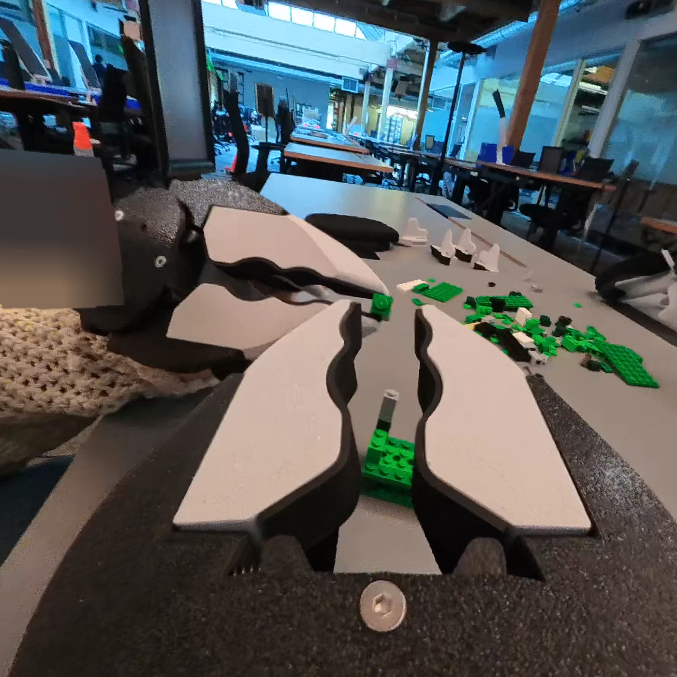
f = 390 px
the spot at 661,407 depth value (inches): 12.2
measured distance the spot at 397,316 to the spot at 661,407 (inches): 10.3
the spot at 98,621 range from camera (inches): 2.2
Euclidean the spot at 628,490–the spot at 244,564 (inches): 2.6
viewer distance to the spot at 628,490 (inches): 2.4
range to the spot at 244,564 (inches): 2.5
depth to the spot at 186,214 (inches): 7.6
the spot at 397,316 camera distance (inches): 16.7
